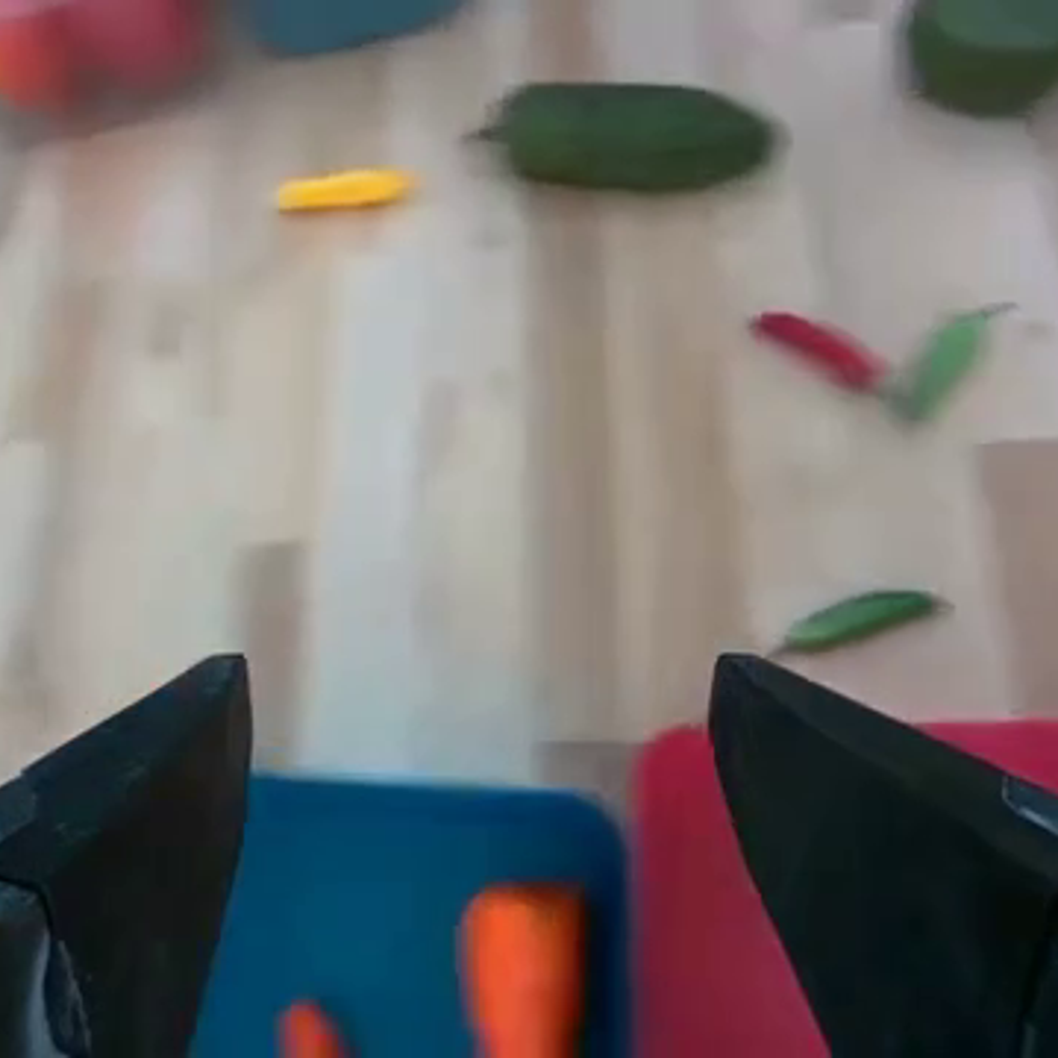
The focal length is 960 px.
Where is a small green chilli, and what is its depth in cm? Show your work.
Pixel: (871, 612)
Endpoints: (780, 644), (930, 593)
Size in the image = √((930 - 780)² + (644 - 593)²) = 158 px
True size ≈ 5.7 cm
Depth = focal length · true size / size in the image = 960 · 5.7 / 158 = 34.6 cm
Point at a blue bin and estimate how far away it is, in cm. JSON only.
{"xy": [368, 853], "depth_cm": 35.2}
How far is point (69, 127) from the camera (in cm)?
51.9
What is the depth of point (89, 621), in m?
0.411
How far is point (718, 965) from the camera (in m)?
0.318
